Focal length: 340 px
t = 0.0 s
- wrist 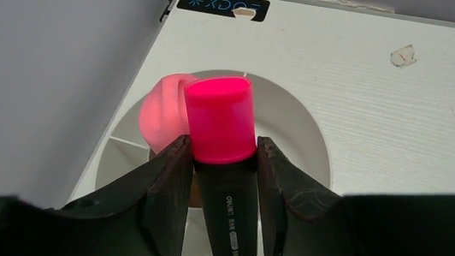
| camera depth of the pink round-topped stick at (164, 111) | 15.0 centimeters |
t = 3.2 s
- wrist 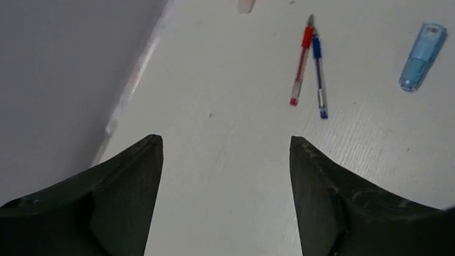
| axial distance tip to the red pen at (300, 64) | 25.1 centimeters |
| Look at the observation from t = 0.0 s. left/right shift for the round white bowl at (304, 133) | 5.2 centimeters to the right |
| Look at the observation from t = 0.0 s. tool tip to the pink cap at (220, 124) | 2.3 centimeters |
